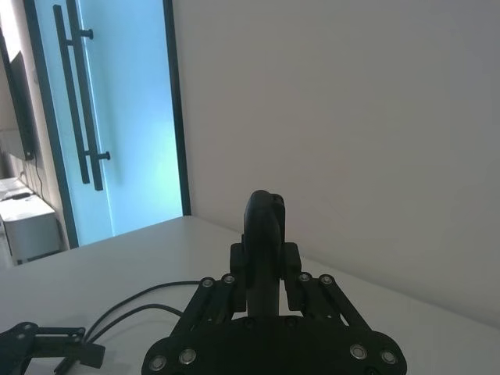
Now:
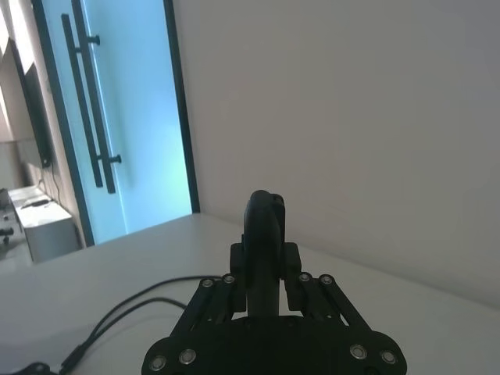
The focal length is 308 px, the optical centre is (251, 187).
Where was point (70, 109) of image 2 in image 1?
[58, 102]
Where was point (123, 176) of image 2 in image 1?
[112, 173]
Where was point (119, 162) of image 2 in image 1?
[108, 158]
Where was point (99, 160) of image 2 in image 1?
[87, 156]
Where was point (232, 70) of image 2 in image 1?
[231, 75]
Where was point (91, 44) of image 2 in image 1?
[83, 38]
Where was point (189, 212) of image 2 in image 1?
[180, 215]
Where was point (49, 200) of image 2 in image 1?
[31, 193]
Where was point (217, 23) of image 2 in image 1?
[218, 28]
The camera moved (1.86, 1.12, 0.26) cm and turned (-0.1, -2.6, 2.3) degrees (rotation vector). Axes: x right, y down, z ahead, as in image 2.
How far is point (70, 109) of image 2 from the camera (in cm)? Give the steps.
Match in image 1: (58, 102)
Lens distortion: small
With the camera's turn undone = (58, 102) rotated by (0.1, 2.6, -2.3) degrees = (74, 111)
Shift in x = 74 − 70 = 4 px, too small to triangulate
Depth ≈ 174.8 cm
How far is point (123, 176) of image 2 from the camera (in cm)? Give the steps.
Match in image 1: (112, 173)
Lens distortion: small
With the camera's turn undone = (112, 173) rotated by (0.1, 2.6, -2.3) degrees = (128, 178)
Shift in x = 128 − 123 = 5 px, too small to triangulate
Depth ≈ 132.4 cm
